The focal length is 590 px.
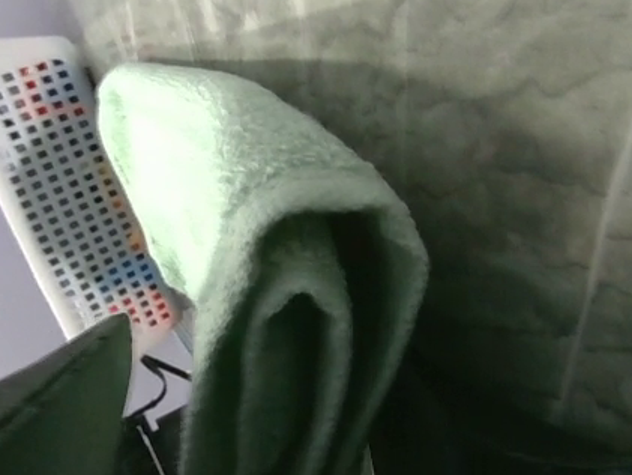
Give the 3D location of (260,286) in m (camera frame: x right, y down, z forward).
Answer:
(-0.008, 0.007, 0.087)

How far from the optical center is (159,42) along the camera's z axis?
22.9 cm

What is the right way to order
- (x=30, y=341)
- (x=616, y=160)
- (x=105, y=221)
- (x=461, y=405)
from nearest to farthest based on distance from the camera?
(x=616, y=160) → (x=461, y=405) → (x=105, y=221) → (x=30, y=341)

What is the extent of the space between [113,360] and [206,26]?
10.1 cm

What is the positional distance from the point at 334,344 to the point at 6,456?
0.049 meters

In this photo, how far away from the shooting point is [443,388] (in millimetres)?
97

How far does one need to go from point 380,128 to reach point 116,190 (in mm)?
435

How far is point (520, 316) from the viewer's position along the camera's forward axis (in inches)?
3.71

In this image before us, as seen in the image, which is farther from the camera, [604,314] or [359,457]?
[359,457]

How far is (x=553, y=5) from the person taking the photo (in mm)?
67

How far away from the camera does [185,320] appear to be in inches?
21.84

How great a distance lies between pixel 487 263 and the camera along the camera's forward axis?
0.096 metres

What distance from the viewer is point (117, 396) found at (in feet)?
0.405

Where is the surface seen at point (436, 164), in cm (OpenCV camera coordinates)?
(1.9, -1.2, 9.8)

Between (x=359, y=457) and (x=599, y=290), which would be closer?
(x=599, y=290)

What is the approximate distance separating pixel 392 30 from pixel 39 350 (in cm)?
74.7

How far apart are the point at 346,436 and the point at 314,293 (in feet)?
0.104

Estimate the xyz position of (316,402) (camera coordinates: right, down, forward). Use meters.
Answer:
(0.000, 0.027, 0.097)

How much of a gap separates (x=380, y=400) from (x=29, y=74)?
447 millimetres

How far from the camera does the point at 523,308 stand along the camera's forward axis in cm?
9.3

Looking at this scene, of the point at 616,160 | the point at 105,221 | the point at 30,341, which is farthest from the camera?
the point at 30,341

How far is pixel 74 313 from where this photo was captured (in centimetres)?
48.7
